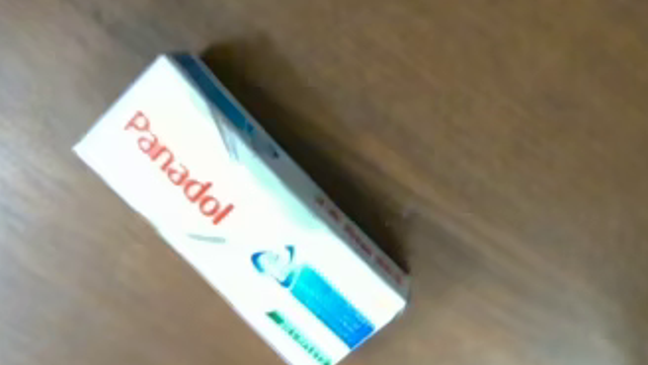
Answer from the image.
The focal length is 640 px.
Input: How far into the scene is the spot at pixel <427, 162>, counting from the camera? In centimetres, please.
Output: 24.0cm
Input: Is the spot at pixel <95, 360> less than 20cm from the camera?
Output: No
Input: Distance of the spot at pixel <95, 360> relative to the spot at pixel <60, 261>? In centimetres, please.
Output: 4.6cm
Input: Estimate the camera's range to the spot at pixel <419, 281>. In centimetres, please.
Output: 25.2cm
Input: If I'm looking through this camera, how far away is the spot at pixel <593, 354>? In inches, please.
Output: 9.5in
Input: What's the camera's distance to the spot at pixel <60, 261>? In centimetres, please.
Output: 28.8cm
